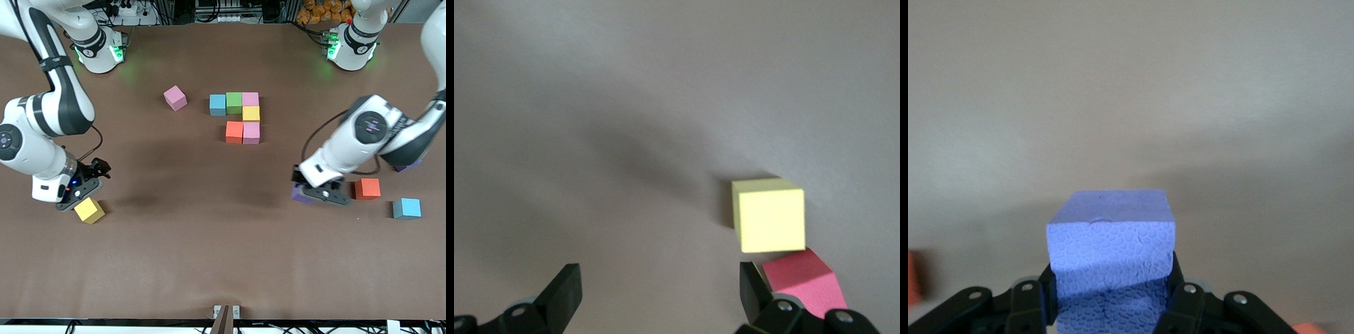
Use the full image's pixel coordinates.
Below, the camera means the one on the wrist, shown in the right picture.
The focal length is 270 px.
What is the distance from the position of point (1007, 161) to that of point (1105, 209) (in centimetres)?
21.7

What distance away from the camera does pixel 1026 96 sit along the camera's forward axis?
30.8 centimetres

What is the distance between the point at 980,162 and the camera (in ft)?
1.009

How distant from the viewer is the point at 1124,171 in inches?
12.81

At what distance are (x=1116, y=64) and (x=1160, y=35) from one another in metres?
0.064

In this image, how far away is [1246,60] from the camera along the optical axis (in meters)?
0.333

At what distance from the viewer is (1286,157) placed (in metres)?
0.346

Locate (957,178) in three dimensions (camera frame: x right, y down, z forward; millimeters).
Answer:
(-200, 10, 306)

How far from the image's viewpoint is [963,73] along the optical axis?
0.300m

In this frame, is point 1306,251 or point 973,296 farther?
point 1306,251

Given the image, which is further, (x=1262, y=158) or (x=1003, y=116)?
(x=1262, y=158)

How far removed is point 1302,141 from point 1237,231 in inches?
5.71

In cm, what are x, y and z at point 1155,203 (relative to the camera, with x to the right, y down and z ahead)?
(1.3, 1.8, 15.0)

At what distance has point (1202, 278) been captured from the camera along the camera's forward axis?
34.4 cm

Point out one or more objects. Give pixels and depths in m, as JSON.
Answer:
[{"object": "purple block", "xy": [1112, 258], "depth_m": 0.125}]

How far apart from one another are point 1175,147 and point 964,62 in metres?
0.258

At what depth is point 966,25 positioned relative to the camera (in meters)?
0.297

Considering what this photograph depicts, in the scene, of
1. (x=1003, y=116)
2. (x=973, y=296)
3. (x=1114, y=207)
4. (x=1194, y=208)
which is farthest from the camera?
(x=1194, y=208)
